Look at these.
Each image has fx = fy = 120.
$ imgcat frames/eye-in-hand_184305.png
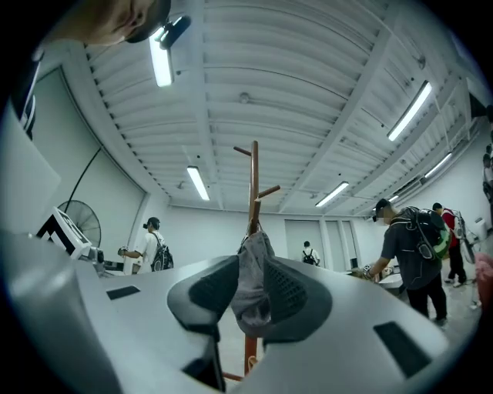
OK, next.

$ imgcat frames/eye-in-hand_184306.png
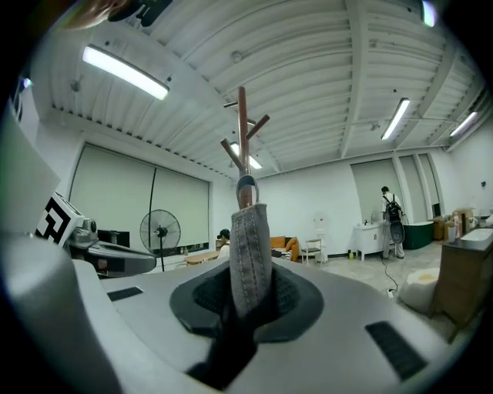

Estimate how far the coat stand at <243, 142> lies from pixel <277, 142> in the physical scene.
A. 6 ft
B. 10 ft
B.
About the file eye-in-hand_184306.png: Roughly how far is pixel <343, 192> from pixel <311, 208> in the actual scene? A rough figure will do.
4 ft
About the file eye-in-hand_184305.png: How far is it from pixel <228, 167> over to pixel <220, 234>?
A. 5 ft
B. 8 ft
B.
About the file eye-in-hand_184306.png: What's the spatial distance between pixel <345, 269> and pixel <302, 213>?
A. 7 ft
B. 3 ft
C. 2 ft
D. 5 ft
A.
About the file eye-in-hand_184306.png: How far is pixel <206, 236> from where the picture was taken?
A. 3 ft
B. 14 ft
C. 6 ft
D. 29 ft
B.
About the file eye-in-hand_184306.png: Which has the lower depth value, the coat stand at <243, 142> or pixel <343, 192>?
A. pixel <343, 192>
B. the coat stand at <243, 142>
B.
